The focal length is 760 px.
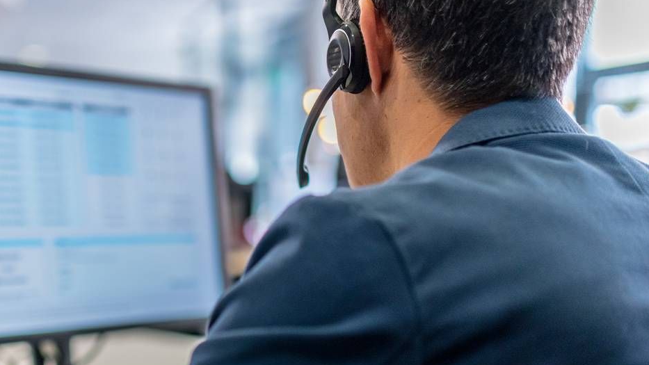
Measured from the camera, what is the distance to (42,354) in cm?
97

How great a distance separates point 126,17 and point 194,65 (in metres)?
1.77

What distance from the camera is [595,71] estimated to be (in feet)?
19.2

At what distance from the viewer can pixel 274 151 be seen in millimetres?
9466

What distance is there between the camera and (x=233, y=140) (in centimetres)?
1021

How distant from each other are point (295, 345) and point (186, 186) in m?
0.69

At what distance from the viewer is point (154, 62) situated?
34.3 feet

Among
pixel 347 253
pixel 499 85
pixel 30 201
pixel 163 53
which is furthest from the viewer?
pixel 163 53

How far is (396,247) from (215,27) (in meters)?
9.14

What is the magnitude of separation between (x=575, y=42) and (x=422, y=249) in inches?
10.7

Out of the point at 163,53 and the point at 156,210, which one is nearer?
the point at 156,210

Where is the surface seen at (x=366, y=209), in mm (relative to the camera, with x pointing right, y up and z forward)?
(25, -16, 458)

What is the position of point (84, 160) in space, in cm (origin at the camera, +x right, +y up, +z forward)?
(-32, 3, 99)

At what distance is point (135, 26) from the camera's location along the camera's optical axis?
9310mm

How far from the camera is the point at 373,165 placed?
2.29 feet

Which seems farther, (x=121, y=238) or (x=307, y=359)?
(x=121, y=238)

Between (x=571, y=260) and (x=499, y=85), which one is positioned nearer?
(x=571, y=260)

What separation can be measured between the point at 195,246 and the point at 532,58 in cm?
65

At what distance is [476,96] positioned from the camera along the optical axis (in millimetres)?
598

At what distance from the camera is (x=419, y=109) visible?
62cm

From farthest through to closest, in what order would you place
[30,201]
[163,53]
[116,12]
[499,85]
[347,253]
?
1. [163,53]
2. [116,12]
3. [30,201]
4. [499,85]
5. [347,253]

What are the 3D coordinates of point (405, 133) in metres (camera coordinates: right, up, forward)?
(0.07, 0.04, 0.64)

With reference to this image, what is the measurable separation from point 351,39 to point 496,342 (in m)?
0.30
